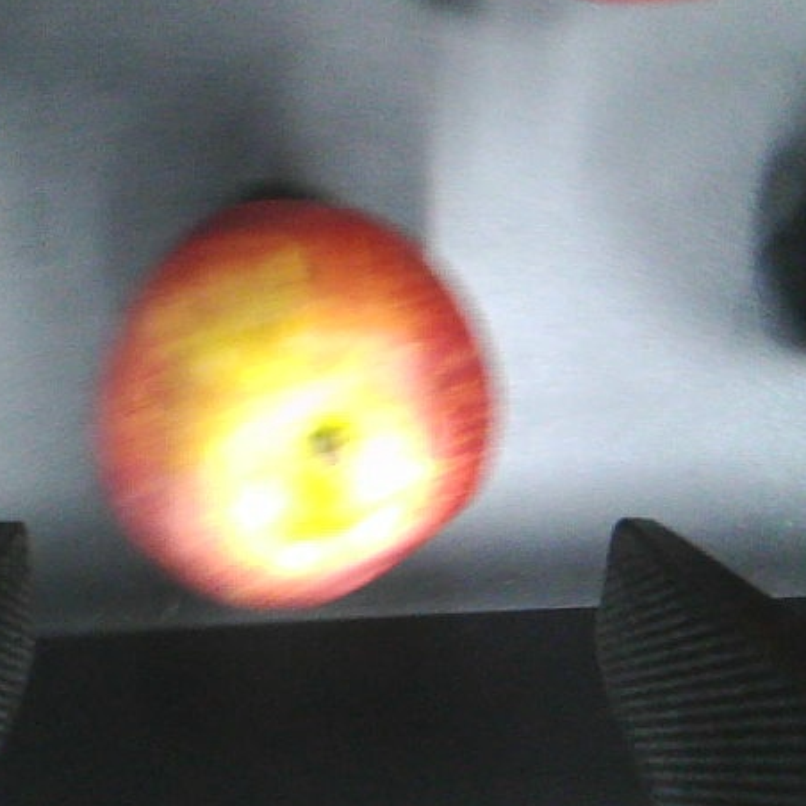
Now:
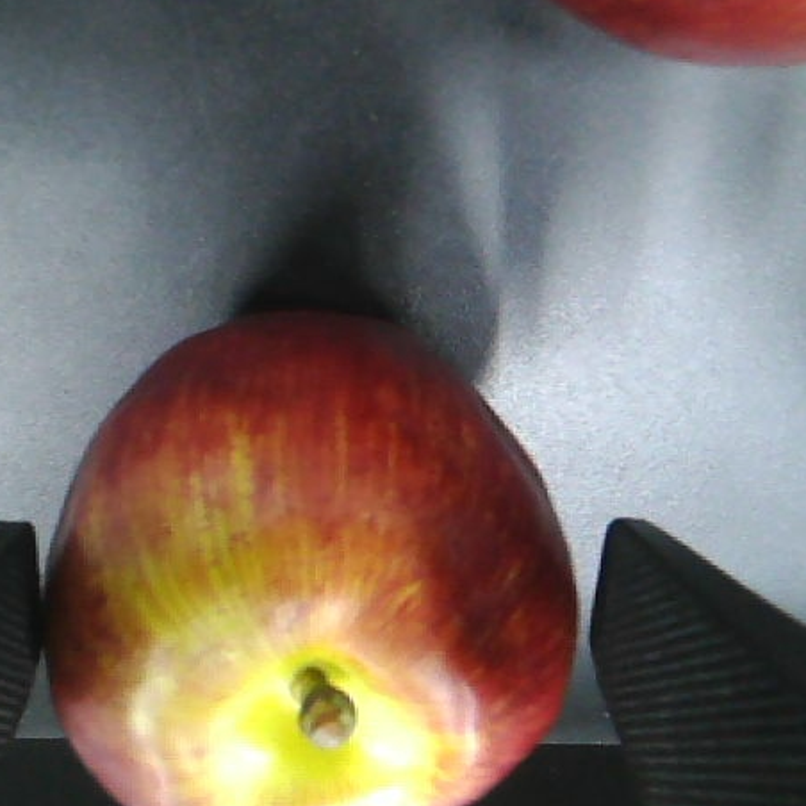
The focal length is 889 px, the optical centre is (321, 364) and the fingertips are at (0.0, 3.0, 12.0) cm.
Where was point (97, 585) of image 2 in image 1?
[169, 356]
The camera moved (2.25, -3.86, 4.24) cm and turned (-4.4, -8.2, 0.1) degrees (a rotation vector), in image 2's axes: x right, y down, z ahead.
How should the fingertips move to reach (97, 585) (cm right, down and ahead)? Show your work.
Same point in image 1: (169, 356)
Lens distortion: small
Without the rotation = (169, 356) rotated by (4.4, 8.2, -0.1) degrees = (297, 288)
Disparity in y = 288 - 585 = -297 px
Pixels from centre = 288 - 364 = -76 px
Depth = (focal length × move down - pixels from centre × move ahead) / disparity = (889 × (-3.86) - (-76) × 4.24) / (-297) = (-3431.54 - (-322.24)) / (-297) = -3109.3 / (-297) = 10.5 cm
Right of the camera = (x - centre x) × depth / focal length = (97 - 321) × 10.5 / 889 = -2.6 cm
Down from the camera = (y - centre y) × depth / focal length = (585 - 364) × 10.5 / 889 = 2.6 cm
Offset = (right, down, depth) - fingertips = (-2.6, 2.6, 10.5) - (0.0, 3.0, 12.0) = (-2.6, -0.4, -1.5) cm
Would closing now pinch that exact spot? maybe
